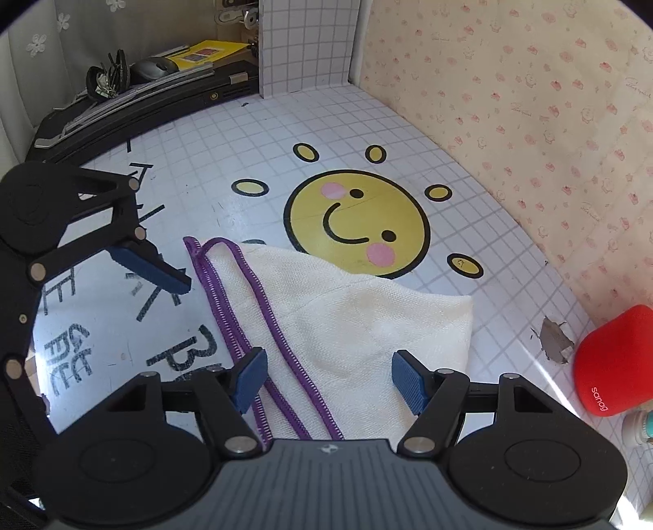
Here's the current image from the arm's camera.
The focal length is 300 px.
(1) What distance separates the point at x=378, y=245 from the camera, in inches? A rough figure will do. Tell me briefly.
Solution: 9 inches, roughly.
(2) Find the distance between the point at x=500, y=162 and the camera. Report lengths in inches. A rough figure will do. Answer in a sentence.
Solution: I'd say 10 inches.
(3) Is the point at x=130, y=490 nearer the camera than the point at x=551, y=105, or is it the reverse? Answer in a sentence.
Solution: The point at x=130, y=490 is closest.
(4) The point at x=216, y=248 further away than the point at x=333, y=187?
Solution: no
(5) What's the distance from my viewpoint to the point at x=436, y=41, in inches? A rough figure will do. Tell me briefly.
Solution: 9 inches, roughly.
